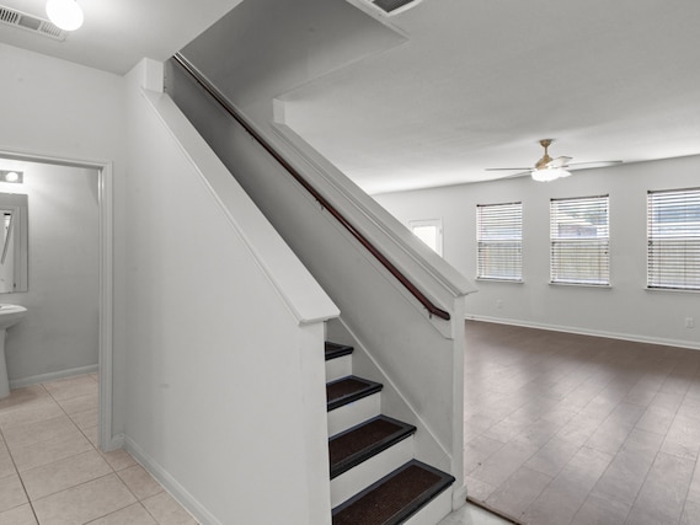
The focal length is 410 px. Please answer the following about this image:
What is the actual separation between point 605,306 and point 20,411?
7274 mm

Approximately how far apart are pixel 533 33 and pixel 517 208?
5.19m

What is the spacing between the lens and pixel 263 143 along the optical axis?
3.25 metres

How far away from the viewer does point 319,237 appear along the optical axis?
3.01 metres

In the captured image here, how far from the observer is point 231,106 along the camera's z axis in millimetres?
3632

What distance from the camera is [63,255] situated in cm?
440

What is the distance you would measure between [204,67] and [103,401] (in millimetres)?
2954

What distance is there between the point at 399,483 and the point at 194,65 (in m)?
3.89

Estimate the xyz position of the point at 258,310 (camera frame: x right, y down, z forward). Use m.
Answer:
(-0.37, 0.20, 1.69)

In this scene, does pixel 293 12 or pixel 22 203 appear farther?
pixel 22 203

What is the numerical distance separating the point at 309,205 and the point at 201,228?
3.63 feet

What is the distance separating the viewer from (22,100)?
98.2 inches

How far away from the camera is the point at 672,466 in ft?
8.71

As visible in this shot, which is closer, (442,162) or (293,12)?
(293,12)

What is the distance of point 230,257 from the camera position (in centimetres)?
185

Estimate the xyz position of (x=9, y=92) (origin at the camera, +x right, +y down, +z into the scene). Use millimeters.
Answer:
(-2010, -1002, 2449)

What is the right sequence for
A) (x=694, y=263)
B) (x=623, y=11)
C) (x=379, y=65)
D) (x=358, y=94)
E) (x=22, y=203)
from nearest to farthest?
(x=623, y=11) → (x=379, y=65) → (x=358, y=94) → (x=22, y=203) → (x=694, y=263)

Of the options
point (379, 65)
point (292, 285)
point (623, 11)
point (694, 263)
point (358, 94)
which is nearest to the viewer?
point (292, 285)

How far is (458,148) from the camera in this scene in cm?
518

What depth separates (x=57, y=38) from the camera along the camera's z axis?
2.38 metres

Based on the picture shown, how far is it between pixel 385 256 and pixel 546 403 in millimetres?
2346

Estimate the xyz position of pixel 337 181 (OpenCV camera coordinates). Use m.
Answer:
(-0.09, -0.57, 2.88)

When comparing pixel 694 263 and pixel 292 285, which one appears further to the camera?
pixel 694 263
